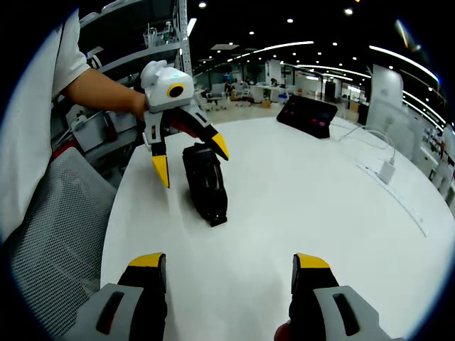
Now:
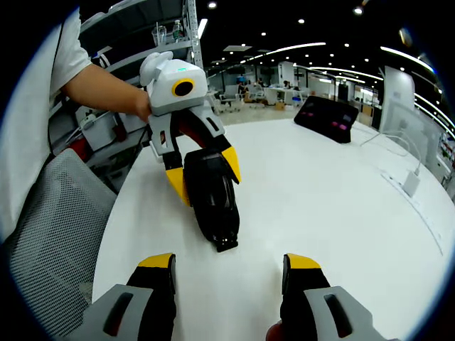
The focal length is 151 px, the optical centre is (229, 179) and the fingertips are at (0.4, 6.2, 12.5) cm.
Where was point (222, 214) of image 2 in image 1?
[214, 195]
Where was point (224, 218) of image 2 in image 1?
[216, 197]
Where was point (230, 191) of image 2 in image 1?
[220, 177]
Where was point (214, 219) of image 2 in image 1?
[208, 199]
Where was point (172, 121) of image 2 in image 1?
[163, 117]
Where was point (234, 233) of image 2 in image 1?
[225, 210]
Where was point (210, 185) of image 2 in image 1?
[205, 171]
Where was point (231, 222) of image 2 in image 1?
[221, 201]
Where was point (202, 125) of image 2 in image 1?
[193, 118]
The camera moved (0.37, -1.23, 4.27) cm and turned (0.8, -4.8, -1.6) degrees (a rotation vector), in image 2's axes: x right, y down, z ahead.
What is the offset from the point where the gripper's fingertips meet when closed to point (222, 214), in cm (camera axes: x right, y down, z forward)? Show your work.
In image 1: (214, 195)
Lens distortion: too large to triangulate
Depth ≈ 14.8 cm
Right of the camera = (x - centre x) × depth / focal length = (222 - 229) × 14.8 / 151 = -0.7 cm
Down from the camera = (y - centre y) × depth / focal length = (214 - 179) × 14.8 / 151 = 3.4 cm
Offset = (right, down, depth) - fingertips = (-0.7, 3.4, 14.8) - (0.4, 6.2, 12.5) = (-1.1, -2.8, 2.3) cm
Between the fingers? no
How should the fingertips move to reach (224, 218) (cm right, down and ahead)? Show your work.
In image 1: (216, 197)
Lens distortion: small
With the camera's turn undone = (216, 197) rotated by (-0.8, 4.8, 1.6) degrees = (228, 199)
Shift in y = 199 - 218 = -19 px
Pixels from centre = 199 - 179 = 20 px
Depth = (focal length × move down - pixels from centre × move ahead) / shift = (151 × (-1.23) - 20 × 4.27) / (-19) = (-185.73 - 85.4) / (-19) = -271.13 / (-19) = 14.3 cm
Right of the camera = (x - centre x) × depth / focal length = (224 - 229) × 14.3 / 151 = -0.5 cm
Down from the camera = (y - centre y) × depth / focal length = (218 - 179) × 14.3 / 151 = 3.7 cm
Offset = (right, down, depth) - fingertips = (-0.5, 3.7, 14.3) - (0.4, 6.2, 12.5) = (-0.9, -2.5, 1.8) cm
Between the fingers? no
